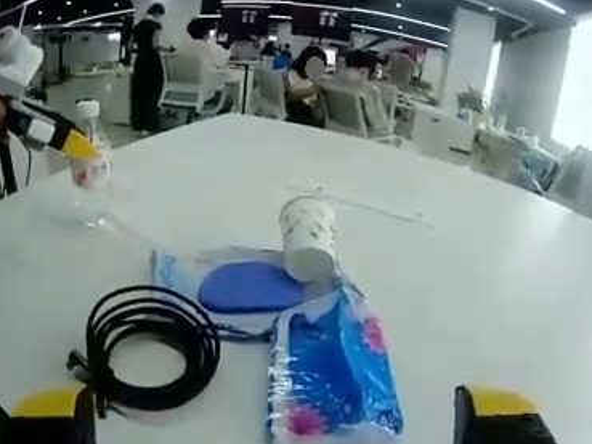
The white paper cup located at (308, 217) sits 0.37 metres from the camera.
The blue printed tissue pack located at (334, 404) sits 0.23 metres from the camera.
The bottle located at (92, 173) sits 0.40 metres from the camera.
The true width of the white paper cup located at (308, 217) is 0.06 metres.
